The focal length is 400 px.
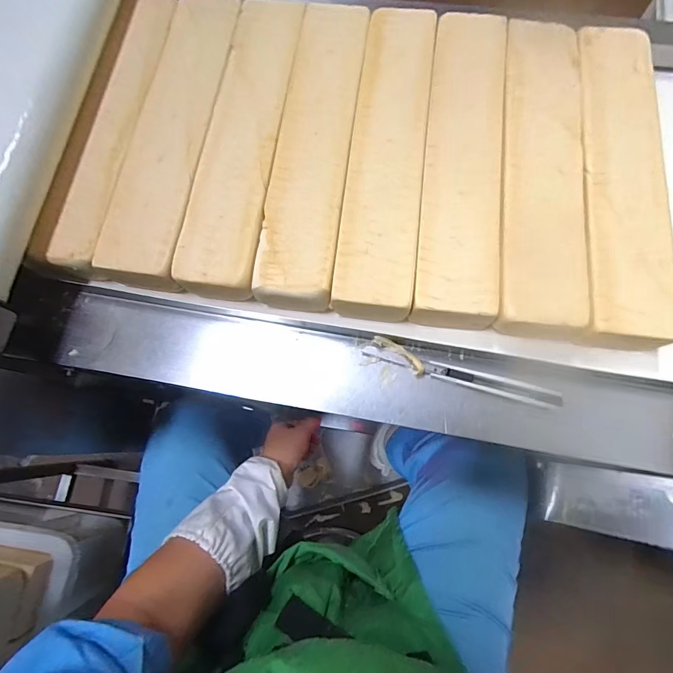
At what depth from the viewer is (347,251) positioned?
1.273 feet

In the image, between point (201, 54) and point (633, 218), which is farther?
point (201, 54)

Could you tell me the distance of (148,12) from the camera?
479 millimetres

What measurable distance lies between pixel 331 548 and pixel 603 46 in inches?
25.58

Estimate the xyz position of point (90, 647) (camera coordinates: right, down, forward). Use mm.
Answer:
(-166, 210, 272)

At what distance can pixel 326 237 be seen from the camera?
1.289ft

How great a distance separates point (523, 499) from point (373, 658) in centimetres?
38.7

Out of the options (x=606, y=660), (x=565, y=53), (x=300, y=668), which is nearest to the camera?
(x=300, y=668)

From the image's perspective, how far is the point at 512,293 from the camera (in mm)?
372

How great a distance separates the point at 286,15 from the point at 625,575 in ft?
4.73

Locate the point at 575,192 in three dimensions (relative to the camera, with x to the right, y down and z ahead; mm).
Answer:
(234, -142, 394)

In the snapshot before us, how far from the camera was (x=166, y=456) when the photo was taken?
526mm

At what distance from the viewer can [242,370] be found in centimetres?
48.0

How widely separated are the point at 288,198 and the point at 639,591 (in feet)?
4.37

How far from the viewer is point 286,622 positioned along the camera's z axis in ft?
1.25

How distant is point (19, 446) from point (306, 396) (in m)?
0.35

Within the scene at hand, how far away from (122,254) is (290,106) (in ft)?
0.78

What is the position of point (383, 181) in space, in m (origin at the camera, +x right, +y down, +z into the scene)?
(0.048, -0.157, 0.407)

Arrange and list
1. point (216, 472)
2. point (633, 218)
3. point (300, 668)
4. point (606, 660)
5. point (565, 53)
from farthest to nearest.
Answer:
point (606, 660) > point (216, 472) > point (565, 53) > point (633, 218) > point (300, 668)

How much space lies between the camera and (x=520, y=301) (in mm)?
368

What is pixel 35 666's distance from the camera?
10.02 inches

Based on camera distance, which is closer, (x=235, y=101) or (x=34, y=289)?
(x=34, y=289)

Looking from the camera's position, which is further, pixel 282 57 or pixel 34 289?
pixel 282 57
